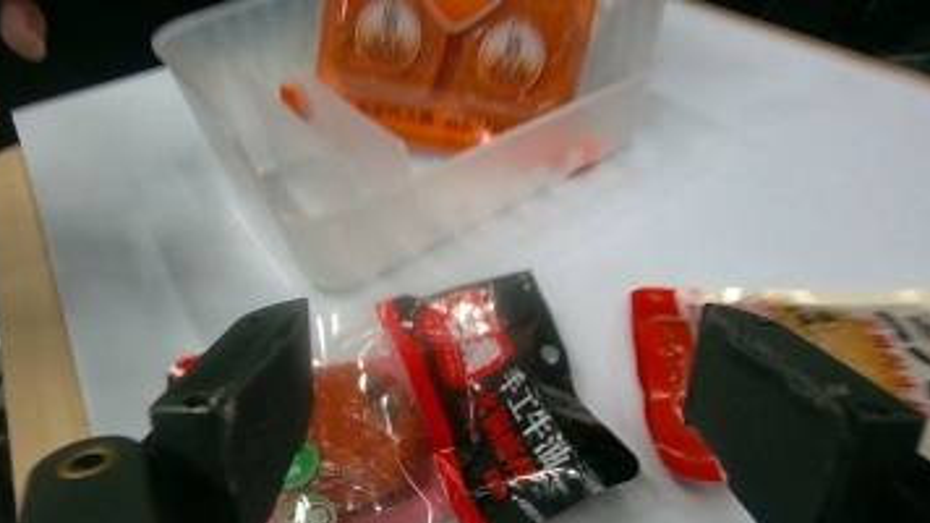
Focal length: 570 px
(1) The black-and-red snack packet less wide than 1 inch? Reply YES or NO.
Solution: NO.
